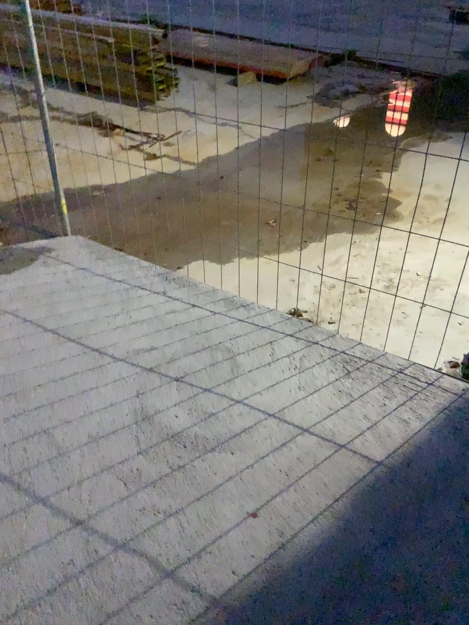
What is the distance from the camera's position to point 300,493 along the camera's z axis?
1.57m

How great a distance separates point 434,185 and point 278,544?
11.3 feet

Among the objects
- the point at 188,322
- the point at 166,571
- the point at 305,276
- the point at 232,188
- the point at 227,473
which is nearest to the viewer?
the point at 166,571

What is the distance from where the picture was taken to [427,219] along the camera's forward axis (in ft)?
11.9

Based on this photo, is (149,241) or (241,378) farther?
(149,241)

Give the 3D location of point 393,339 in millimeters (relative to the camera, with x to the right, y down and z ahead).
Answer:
(798, 168, 2588)

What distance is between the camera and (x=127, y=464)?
1.70 meters

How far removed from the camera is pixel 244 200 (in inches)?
158

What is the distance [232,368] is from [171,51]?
1.29 metres

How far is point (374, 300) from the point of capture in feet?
9.10

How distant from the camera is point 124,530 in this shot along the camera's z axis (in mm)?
1503

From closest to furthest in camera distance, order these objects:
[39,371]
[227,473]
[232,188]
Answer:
1. [227,473]
2. [39,371]
3. [232,188]

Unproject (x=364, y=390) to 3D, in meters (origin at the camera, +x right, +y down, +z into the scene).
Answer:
(0.48, 0.32, 1.92)

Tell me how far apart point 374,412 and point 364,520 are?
17.1 inches

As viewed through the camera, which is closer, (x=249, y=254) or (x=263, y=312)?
(x=263, y=312)

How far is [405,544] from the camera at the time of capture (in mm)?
1426

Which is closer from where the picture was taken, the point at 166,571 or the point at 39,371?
the point at 166,571

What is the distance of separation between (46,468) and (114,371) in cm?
49

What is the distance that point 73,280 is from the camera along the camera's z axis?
2.68 metres

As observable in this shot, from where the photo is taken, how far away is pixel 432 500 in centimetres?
153

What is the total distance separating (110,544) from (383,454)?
884 mm

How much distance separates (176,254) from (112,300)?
3.02 ft

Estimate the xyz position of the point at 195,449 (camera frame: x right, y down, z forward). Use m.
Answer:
(-0.13, 0.48, 1.74)
